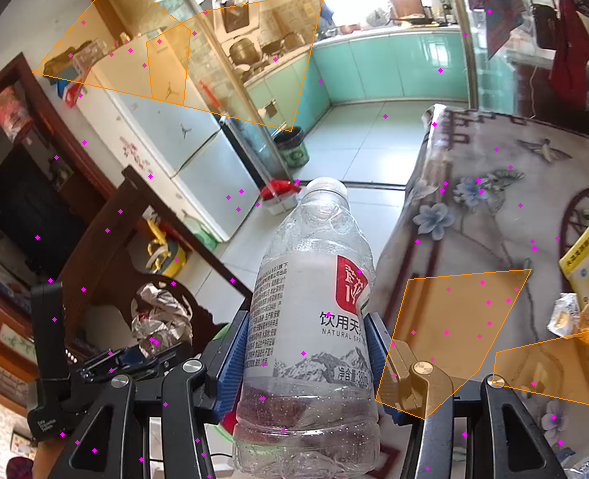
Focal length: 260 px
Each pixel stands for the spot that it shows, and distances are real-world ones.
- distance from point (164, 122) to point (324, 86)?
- roughly 6.1 feet
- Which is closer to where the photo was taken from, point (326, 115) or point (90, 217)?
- point (90, 217)
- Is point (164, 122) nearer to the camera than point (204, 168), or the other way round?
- point (164, 122)
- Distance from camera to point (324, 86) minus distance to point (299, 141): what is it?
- roughly 1.9 feet
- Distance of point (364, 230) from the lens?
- roughly 4.3 feet
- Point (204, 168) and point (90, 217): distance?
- roughly 4.1 feet
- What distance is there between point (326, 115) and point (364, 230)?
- roughly 5.6 feet
